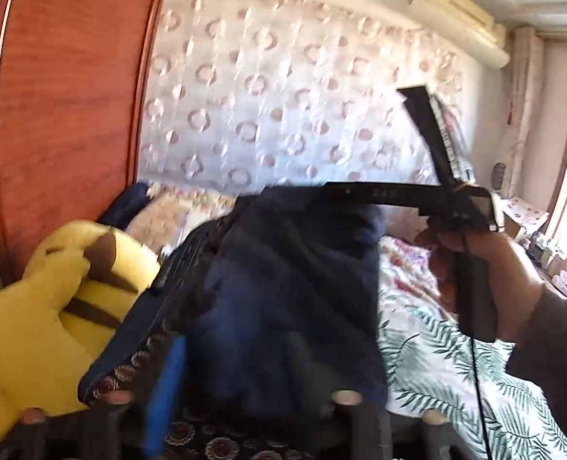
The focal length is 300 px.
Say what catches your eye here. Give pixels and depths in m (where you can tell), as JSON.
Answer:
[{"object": "padded headboard", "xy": [290, 87], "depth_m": 1.766}, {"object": "navy garment", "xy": [290, 291]}, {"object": "palm-leaf sheet", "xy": [461, 380]}, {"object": "yellow plush toy", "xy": [46, 320]}]

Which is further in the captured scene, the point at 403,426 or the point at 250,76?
the point at 250,76

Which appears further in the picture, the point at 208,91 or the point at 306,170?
the point at 306,170

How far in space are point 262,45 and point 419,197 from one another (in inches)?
70.39

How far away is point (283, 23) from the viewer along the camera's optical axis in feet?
5.166

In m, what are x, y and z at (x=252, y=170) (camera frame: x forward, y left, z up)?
(1.977, 0.199, 0.398)

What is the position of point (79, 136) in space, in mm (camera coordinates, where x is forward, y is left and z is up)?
(576, 469, 243)

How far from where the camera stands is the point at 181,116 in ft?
5.824

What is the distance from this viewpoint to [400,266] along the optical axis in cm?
127.9

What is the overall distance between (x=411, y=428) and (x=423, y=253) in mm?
1605

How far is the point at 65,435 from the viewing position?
0.049 metres

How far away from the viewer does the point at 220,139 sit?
1.872 m

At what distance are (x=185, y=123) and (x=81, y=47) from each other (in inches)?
55.00

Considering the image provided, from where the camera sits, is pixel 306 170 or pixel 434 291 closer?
pixel 434 291

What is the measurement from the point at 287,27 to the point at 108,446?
2.040m

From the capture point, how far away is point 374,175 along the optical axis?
2.059 m

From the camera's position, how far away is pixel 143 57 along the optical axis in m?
0.799

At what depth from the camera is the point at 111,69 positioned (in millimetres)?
620
